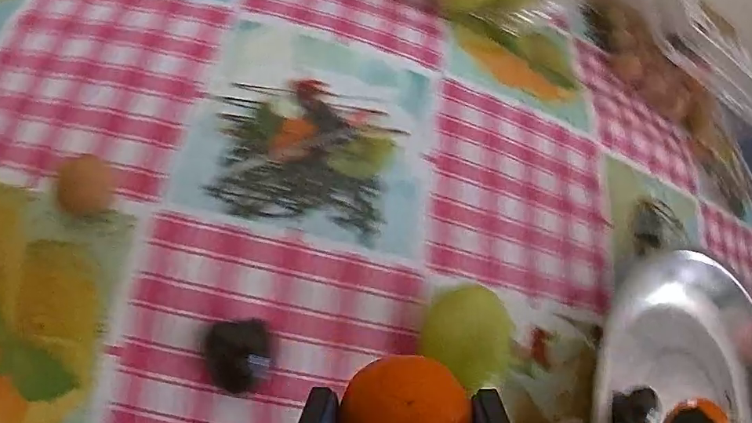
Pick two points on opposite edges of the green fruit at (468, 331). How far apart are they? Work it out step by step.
Real span ≈ 4.0 cm
Edges: (431, 302), (507, 363)
Apparent span = sqrt((507 - 431)^2 + (363 - 302)^2) = 97 px
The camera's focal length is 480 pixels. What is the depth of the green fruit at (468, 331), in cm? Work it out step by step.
Depth = focal length * real span / apparent span = 480 * 4.0 / 97 = 19.8 cm
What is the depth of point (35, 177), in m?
0.163
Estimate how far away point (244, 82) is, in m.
0.217
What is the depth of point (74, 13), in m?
0.188
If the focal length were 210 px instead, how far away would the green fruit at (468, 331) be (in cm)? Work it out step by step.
Depth = focal length * real span / apparent span = 210 * 4.0 / 97 = 8.7 cm
